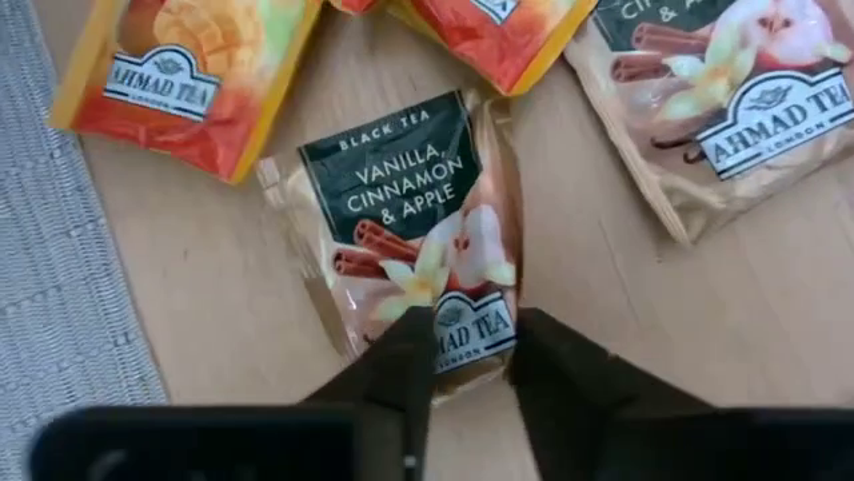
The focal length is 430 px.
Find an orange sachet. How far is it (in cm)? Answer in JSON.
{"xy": [175, 80], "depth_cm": 10.0}
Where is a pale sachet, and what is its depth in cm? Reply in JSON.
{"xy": [415, 229], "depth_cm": 9.7}
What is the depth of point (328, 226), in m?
0.10
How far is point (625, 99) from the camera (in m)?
0.10
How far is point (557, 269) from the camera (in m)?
0.10
